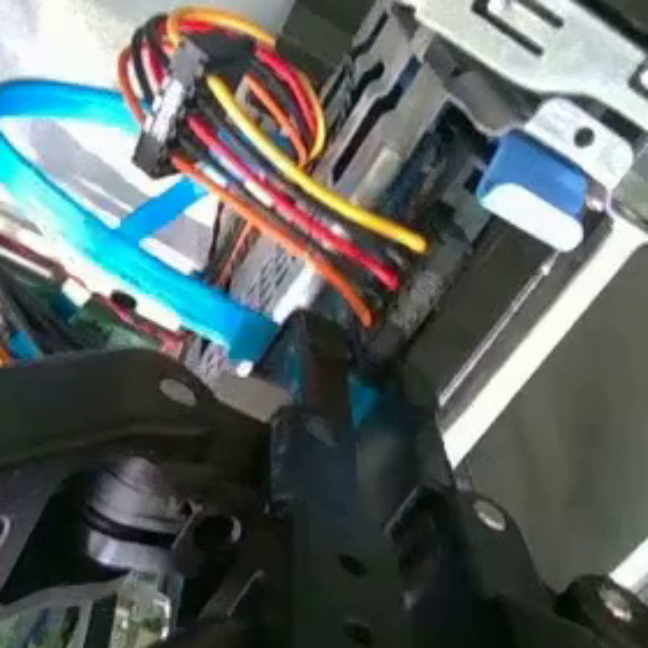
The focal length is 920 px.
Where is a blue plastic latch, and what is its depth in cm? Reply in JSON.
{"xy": [531, 186], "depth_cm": 13.8}
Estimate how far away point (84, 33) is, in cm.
27.6
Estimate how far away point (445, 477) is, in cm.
13.1
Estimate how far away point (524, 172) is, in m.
0.139
